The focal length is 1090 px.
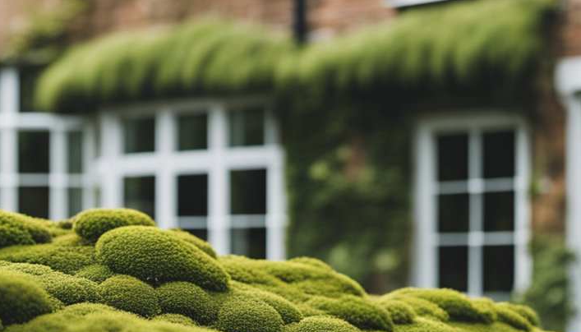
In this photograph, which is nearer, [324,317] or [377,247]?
[324,317]

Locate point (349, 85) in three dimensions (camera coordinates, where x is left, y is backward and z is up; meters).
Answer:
(-0.60, -10.98, 0.81)

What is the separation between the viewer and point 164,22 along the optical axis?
1312 cm

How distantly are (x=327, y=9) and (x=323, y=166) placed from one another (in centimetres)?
174

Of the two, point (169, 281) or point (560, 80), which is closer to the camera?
point (169, 281)

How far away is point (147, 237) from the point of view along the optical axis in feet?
13.1

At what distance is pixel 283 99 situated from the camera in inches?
457

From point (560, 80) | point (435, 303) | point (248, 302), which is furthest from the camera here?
point (560, 80)

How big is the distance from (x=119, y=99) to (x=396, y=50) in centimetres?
389

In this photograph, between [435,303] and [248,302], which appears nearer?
[248,302]

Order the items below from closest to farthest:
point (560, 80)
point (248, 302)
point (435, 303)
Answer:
point (248, 302) → point (435, 303) → point (560, 80)

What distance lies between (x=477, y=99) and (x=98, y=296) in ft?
24.0

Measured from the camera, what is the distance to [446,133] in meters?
10.9

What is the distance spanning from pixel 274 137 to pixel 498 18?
10.0 feet

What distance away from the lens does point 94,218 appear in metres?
4.27

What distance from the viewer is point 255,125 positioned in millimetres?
12180

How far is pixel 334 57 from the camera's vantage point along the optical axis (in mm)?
11058

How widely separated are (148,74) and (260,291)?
8.79 m

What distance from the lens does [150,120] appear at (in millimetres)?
13095

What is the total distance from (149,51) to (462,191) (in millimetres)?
4123

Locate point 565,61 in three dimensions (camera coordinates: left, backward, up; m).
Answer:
(-2.51, -9.91, 0.96)

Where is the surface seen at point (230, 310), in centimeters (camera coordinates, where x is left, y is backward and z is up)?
(21, -373, -49)

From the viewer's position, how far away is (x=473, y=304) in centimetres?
488
